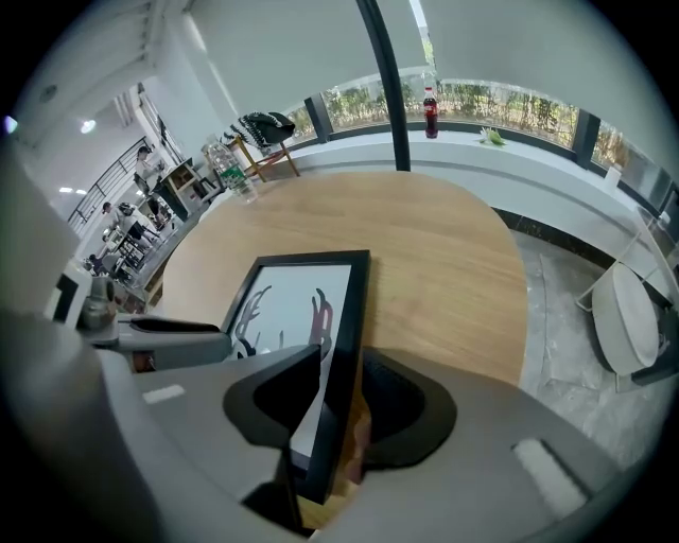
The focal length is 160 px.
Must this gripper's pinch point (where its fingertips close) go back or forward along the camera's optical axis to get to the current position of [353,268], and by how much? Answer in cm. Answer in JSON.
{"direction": "forward", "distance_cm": 4.0}

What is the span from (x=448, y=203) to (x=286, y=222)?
25.0 cm

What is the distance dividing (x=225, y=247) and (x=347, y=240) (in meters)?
0.267

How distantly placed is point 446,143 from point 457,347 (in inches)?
30.76

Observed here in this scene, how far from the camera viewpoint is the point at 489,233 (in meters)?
0.135

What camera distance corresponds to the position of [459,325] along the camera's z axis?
99 millimetres

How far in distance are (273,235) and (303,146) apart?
1377 mm

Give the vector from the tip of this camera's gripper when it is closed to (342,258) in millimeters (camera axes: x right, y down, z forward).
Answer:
(6, -61, 48)

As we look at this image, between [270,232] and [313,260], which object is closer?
[313,260]

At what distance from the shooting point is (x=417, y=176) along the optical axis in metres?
0.240

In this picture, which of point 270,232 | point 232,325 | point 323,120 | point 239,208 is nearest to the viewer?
point 232,325

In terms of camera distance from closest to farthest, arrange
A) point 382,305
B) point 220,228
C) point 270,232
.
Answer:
1. point 382,305
2. point 270,232
3. point 220,228

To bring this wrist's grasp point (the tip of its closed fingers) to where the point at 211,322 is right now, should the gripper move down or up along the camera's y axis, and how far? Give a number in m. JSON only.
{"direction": "down", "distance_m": 0.021}

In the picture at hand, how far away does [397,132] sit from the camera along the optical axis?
36.9 centimetres

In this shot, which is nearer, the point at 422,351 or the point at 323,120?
the point at 422,351

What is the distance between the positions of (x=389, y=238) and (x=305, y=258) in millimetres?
96

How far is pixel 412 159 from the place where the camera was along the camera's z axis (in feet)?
2.109

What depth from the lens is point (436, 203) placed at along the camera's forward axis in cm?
18.6

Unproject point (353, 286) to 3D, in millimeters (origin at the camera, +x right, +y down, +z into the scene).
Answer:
(9, 17, 132)

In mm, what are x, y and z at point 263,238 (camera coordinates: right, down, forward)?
(-136, -49, 254)

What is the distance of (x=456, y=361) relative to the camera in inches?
3.36

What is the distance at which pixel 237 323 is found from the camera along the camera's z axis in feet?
0.483

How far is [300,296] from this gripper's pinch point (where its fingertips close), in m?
0.052

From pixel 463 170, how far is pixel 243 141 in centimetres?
111.4

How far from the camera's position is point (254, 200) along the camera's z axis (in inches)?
16.12

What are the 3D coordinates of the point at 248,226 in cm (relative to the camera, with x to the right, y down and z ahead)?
(-20.3, -8.7, 30.9)
